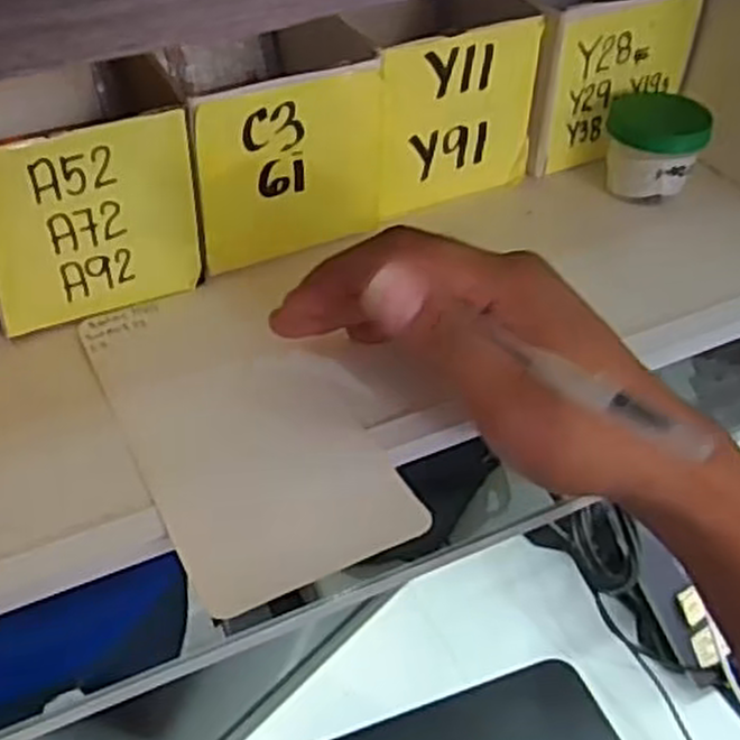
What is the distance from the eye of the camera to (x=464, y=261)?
32.1cm

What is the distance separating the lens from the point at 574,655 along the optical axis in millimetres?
870

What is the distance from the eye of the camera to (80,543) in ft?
1.043

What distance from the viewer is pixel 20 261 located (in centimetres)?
36.4

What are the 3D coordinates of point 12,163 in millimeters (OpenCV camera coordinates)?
(-140, -81, 335)

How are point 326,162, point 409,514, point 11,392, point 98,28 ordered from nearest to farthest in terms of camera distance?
point 98,28 < point 409,514 < point 11,392 < point 326,162

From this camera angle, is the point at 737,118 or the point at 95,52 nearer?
the point at 95,52

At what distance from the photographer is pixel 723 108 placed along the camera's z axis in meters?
0.489

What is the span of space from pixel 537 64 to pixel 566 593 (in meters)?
0.589

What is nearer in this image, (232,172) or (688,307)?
(232,172)

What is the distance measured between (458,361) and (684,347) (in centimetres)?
18.0

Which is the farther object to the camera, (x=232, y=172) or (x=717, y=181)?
(x=717, y=181)

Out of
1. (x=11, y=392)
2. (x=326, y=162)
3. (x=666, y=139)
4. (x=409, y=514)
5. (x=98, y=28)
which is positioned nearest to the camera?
(x=98, y=28)

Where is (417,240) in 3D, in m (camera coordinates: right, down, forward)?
(0.017, -0.048, 0.325)

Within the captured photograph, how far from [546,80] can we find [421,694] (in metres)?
0.578

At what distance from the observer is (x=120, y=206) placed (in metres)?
0.372

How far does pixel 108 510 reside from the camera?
12.83 inches

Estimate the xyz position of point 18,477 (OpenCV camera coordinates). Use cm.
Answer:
(-13.4, 4.0, 33.6)

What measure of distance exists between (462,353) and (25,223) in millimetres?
189

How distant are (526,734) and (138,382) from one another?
505 mm

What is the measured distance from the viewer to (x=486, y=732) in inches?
28.66

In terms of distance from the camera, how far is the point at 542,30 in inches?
17.31

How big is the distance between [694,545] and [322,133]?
229 millimetres
